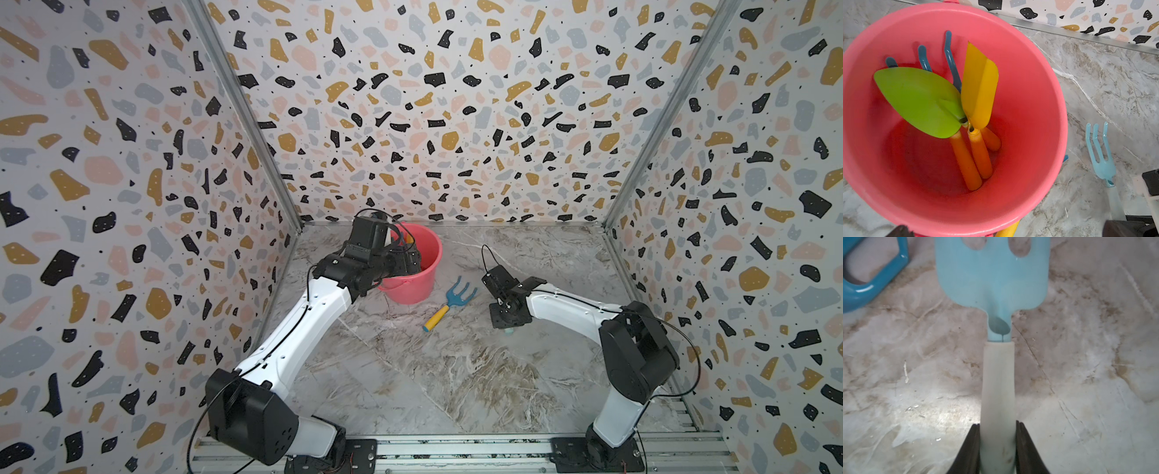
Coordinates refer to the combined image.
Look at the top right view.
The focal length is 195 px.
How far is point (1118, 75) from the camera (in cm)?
53.3
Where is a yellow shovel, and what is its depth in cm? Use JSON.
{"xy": [979, 87], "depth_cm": 20.7}
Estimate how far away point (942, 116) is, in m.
0.23
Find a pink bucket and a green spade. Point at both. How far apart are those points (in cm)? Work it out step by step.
Pink bucket: at (1022, 122), depth ≈ 28.0 cm
Green spade: at (920, 102), depth ≈ 20.6 cm
Gap across the image ≈ 11.5 cm
Depth gap = 28.0 - 20.6 = 7.4 cm
Distance = √(gap across the image² + depth gap²) = √(11.5² + 7.4²) = 13.7 cm
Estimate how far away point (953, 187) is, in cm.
31.1
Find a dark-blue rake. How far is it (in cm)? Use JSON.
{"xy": [950, 59], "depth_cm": 23.8}
